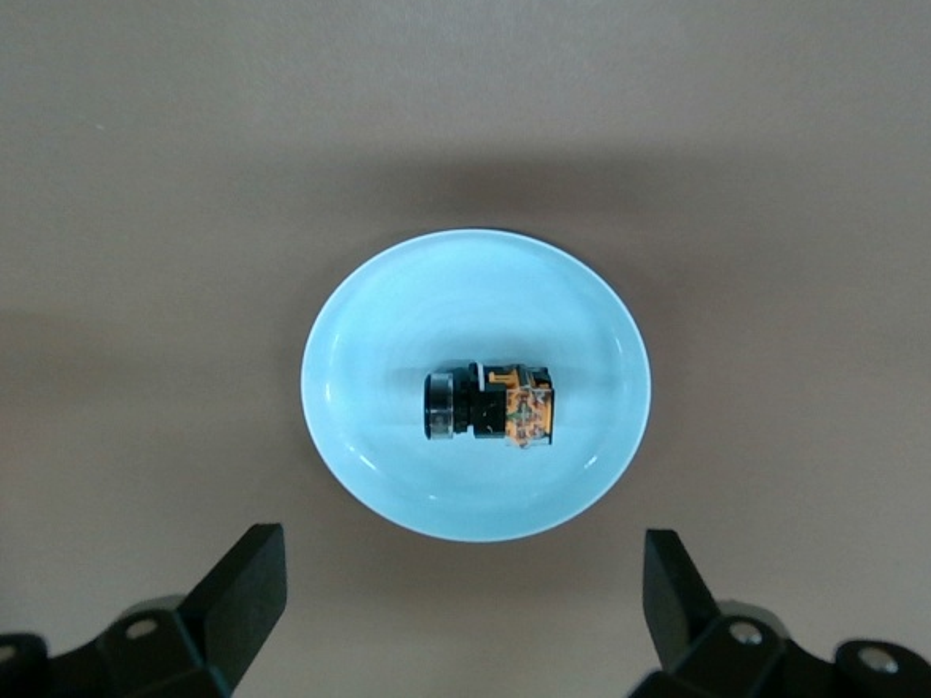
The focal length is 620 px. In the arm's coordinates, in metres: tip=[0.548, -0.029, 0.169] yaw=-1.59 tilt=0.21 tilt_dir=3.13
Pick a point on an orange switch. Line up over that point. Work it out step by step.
Orange switch: at (493, 407)
Where the gripper would land: (485, 326)
Error right in the picture: about 0.004 m
Error up in the picture: about -0.033 m
Picture right, in the arm's axes = (cos(yaw), sin(yaw)) = (cos(-1.59), sin(-1.59)) = (-0.019, -1.000)
Picture up, in the arm's axes = (-sin(yaw), cos(yaw)) = (1.000, -0.019)
Move = error right * picture right + error up * picture up = 0.004 * (-0.019, -1.000) + (-0.033) * (1.000, -0.019) = (-0.033, -0.003) m
New position = tip + move = (0.548, -0.029) + (-0.033, -0.003) = (0.515, -0.032) m
Distance to move = sqrt((-0.033)^2 + (-0.003)^2) = 0.033 m
Lined up already (within 0.02 m)? 0.033 >= 0.02, so no
